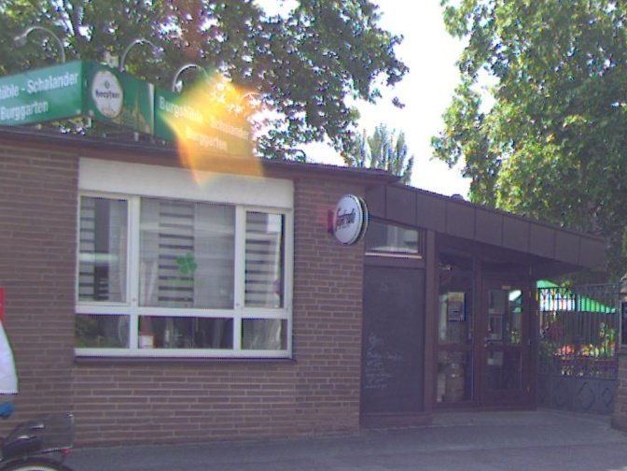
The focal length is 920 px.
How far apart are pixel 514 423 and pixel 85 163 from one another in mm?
6609

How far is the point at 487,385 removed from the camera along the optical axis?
14.9 meters

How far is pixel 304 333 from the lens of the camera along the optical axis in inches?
473

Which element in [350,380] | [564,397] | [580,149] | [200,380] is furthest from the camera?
[580,149]

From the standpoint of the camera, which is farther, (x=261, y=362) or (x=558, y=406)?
(x=558, y=406)

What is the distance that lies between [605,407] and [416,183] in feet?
14.0

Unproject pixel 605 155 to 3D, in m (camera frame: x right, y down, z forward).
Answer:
(12.08, -3.19, 37.42)

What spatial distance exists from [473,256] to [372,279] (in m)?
2.81

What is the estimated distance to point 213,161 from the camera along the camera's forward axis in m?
11.8

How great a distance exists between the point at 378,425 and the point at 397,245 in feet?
8.18

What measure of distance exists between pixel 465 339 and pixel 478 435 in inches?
125

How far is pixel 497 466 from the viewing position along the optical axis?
31.7 ft

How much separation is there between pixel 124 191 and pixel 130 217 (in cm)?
30

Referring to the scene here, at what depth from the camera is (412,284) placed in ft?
42.7

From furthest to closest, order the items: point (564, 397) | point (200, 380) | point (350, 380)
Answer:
point (564, 397), point (350, 380), point (200, 380)

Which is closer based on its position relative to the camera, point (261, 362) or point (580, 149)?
point (261, 362)

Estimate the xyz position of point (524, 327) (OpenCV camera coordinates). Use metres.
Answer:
(3.60, 1.48, 15.32)

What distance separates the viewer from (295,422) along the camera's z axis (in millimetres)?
11828

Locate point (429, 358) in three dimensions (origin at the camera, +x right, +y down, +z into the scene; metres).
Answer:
(1.85, 1.88, 14.45)

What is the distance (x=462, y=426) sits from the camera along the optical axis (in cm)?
1228

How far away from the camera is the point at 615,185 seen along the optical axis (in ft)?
123

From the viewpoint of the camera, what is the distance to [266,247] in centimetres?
1239
